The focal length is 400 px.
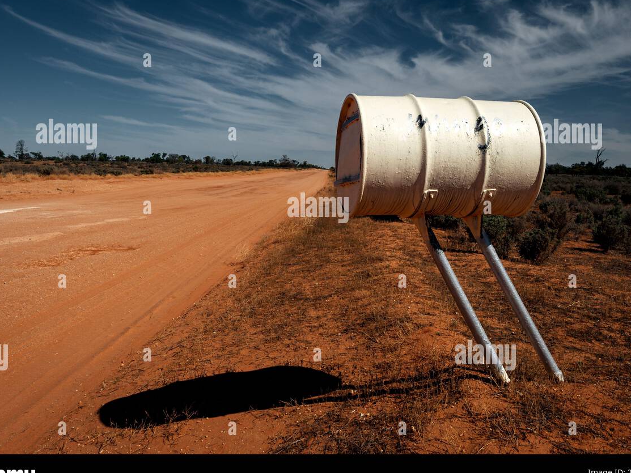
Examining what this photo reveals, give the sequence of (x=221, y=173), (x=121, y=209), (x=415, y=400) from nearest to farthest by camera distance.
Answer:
(x=415, y=400), (x=121, y=209), (x=221, y=173)

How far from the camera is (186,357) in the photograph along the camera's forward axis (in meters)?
4.95

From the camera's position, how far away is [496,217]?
449 inches

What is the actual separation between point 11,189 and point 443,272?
23.4 metres

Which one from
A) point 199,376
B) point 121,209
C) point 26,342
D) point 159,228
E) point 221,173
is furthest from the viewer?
point 221,173

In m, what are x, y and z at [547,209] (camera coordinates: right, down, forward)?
(10.29, -1.18, 17.57)

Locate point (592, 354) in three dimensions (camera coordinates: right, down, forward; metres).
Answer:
(3.20, 1.37, 4.58)

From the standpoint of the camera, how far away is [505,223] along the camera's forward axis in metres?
11.4

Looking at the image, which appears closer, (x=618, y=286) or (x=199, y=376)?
(x=199, y=376)

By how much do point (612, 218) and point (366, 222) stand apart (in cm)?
750

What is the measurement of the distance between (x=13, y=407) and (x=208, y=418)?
211cm

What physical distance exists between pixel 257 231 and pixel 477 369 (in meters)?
10.5

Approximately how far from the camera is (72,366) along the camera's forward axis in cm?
483

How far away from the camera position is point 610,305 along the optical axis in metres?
6.25

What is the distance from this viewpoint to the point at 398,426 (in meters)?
3.16

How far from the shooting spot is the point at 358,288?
22.7 feet

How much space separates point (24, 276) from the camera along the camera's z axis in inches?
304

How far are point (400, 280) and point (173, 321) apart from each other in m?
3.84

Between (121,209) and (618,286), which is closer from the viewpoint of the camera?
(618,286)

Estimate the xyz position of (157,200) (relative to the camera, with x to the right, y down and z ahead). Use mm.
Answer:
(-8258, -1897, 20812)

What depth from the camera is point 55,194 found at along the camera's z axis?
20955mm

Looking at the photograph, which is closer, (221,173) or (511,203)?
(511,203)

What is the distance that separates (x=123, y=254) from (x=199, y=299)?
3.75m
